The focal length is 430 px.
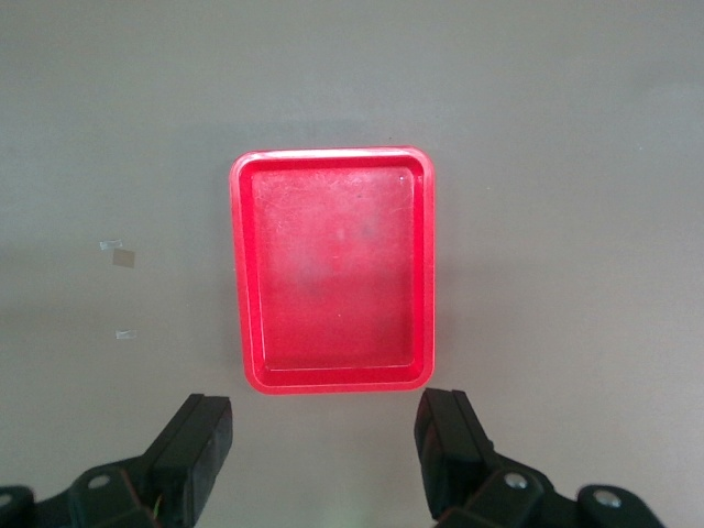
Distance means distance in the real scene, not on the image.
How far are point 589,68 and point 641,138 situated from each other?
0.118m

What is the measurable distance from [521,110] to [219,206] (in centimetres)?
42.5

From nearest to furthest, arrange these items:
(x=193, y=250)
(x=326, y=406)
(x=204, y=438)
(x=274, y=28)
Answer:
(x=204, y=438) < (x=274, y=28) < (x=193, y=250) < (x=326, y=406)

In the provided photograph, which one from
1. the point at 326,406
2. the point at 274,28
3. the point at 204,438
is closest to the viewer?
the point at 204,438

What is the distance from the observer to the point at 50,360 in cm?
61.6

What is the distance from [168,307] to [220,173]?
0.205 metres

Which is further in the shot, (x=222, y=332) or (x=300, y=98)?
(x=222, y=332)

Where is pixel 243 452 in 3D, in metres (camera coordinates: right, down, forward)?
(-0.169, 0.284, 0.644)

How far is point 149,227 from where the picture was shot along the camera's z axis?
23.00 inches

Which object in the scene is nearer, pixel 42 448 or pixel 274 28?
pixel 274 28

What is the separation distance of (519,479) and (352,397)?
19.74 inches

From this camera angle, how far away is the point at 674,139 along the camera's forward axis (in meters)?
0.567

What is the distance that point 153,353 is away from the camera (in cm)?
61.6

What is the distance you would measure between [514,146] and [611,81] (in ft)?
0.489

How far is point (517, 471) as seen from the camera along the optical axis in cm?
15.0

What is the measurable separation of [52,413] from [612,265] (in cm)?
84.5

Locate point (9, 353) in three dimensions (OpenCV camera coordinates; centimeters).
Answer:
(-50.3, 12.8, 61.3)

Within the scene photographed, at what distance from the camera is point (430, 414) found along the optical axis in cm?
20.7

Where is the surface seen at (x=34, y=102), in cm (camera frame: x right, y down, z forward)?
(-42.2, -21.5, 55.6)

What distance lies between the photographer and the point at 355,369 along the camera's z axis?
0.616 metres

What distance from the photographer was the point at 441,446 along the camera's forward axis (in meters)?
0.182

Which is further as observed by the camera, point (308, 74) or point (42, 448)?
point (42, 448)

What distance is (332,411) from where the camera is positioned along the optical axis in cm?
63.2
